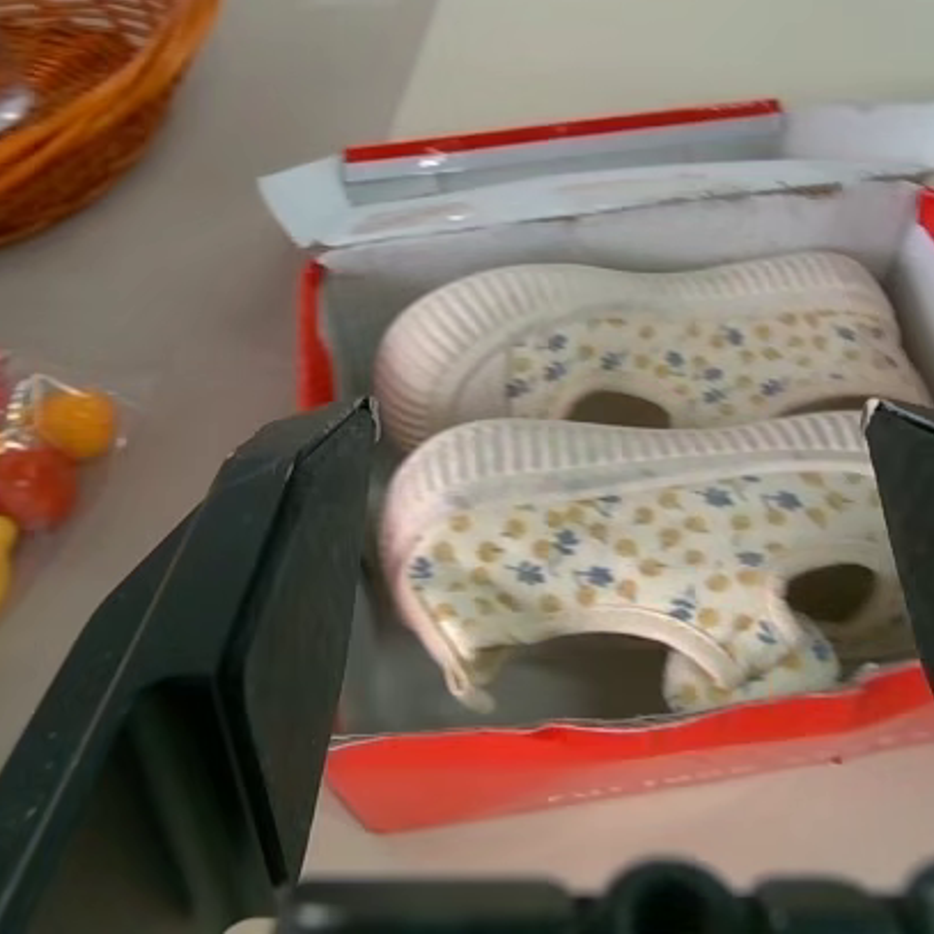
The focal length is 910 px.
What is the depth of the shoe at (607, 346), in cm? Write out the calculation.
Real span ≈ 15.0 cm
Edges: (378, 362), (895, 327)
Apparent span = sqrt((895 - 378)^2 + (362 - 327)^2) = 518 px
Depth = focal length * real span / apparent span = 910 * 15.0 / 518 = 26.4 cm
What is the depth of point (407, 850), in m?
0.217
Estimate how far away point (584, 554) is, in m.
0.204
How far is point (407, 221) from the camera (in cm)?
27.6
